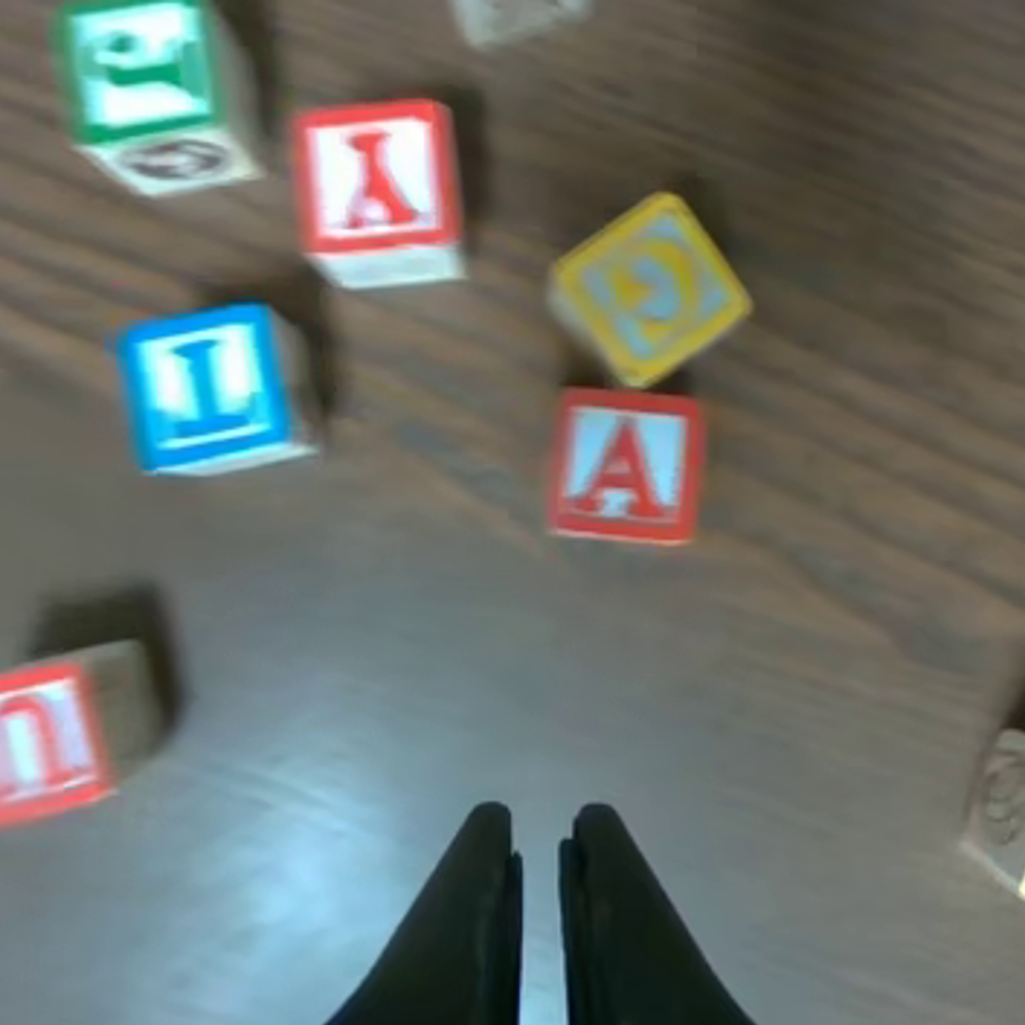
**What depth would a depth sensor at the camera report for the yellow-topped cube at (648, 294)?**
192 mm

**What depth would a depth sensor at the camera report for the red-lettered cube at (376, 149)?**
192 mm

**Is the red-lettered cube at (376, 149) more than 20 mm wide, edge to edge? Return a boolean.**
True

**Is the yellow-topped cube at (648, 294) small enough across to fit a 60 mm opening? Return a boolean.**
True

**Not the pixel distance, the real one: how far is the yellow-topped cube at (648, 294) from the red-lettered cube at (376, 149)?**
63 mm

